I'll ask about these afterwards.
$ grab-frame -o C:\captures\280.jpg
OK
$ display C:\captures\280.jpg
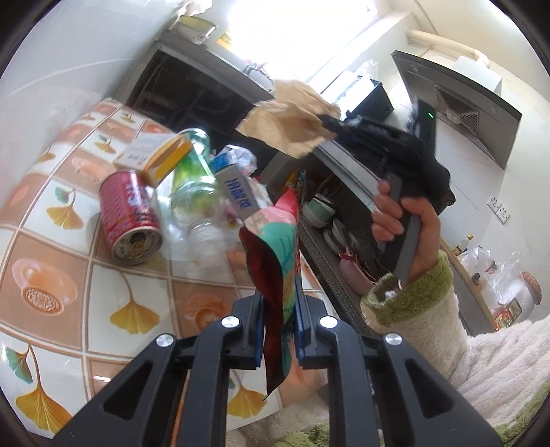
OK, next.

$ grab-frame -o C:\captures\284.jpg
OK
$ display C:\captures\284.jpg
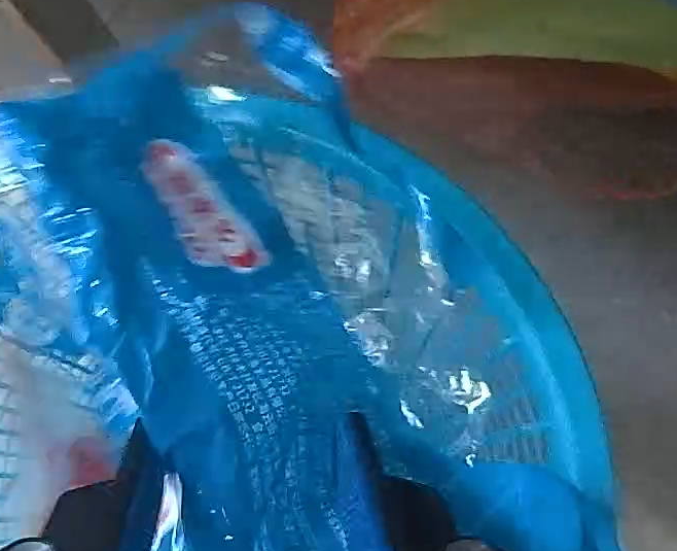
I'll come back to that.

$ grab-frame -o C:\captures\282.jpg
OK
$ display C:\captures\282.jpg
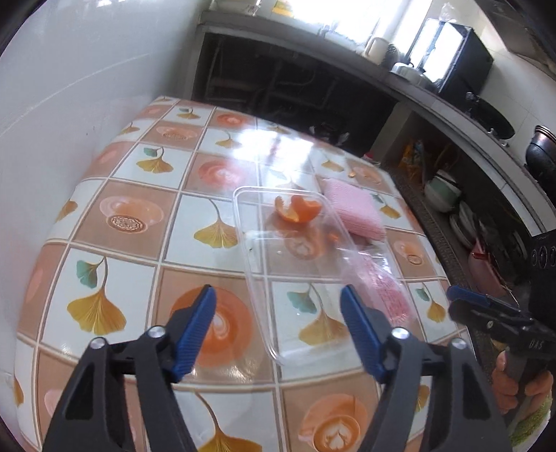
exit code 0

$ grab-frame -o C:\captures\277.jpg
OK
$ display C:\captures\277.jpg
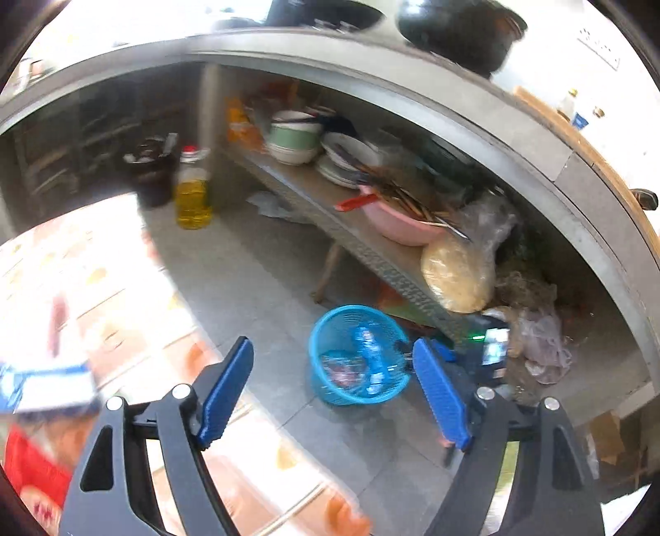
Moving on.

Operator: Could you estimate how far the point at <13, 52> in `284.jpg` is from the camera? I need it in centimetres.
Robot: 50.1 centimetres.
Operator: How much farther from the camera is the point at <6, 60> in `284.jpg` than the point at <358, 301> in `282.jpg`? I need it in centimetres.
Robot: 40.5 centimetres.
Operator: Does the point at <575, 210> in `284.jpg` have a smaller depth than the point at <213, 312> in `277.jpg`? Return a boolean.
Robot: True
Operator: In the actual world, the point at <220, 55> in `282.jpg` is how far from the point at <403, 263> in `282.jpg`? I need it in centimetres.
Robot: 143.8 centimetres.
